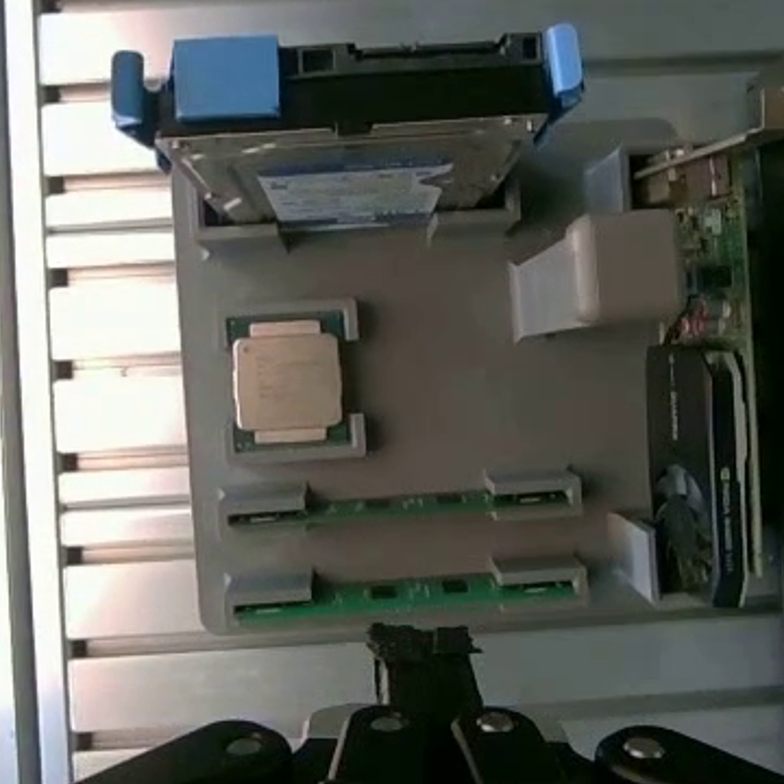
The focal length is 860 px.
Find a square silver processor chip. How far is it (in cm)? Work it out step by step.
Pixel: (286, 366)
Opposite edges: (284, 323), (290, 441)
Span in pixels = √((290 − 284)² + (441 − 323)²) = 118 px
True span ≈ 4.8 cm
Depth = focal length × true span ÷ span in pixels = 860 × 4.8 ÷ 118 = 35.0 cm
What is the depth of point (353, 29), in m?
0.376
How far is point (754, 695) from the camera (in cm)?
36.9
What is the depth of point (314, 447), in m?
0.350
